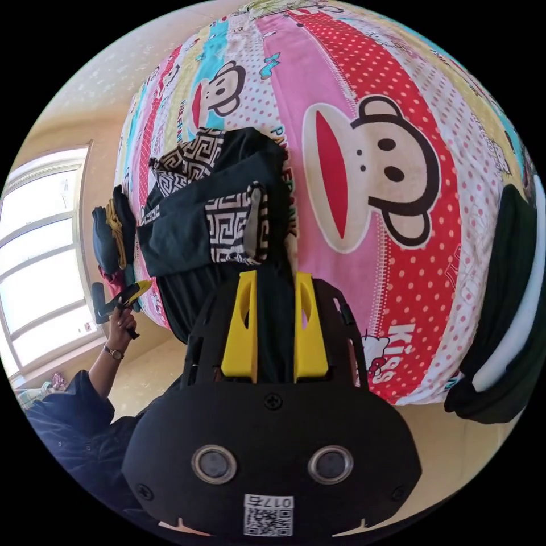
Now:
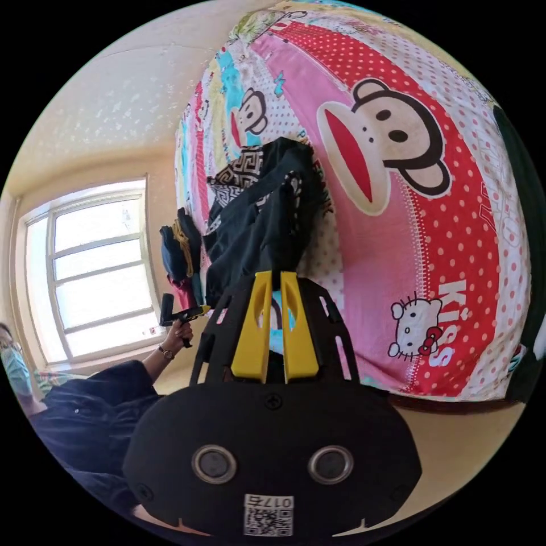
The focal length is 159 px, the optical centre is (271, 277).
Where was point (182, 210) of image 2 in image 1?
[119, 188]
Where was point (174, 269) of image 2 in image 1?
[105, 260]
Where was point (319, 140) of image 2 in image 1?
[299, 145]
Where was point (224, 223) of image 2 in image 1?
[163, 217]
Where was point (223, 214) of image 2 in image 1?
[163, 206]
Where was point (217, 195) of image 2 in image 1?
[159, 181]
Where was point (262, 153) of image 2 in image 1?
[222, 141]
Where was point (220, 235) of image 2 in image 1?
[157, 230]
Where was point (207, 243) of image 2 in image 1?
[142, 235]
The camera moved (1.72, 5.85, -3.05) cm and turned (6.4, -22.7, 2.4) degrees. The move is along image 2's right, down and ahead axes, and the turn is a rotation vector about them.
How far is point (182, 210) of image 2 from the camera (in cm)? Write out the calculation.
In image 1: (119, 188)
Lens distortion: too large to triangulate
Depth by eye ≈ 78.4 cm
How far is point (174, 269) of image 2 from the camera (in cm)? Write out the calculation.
In image 1: (105, 260)
Lens distortion: too large to triangulate
Depth by eye ≈ 71.1 cm
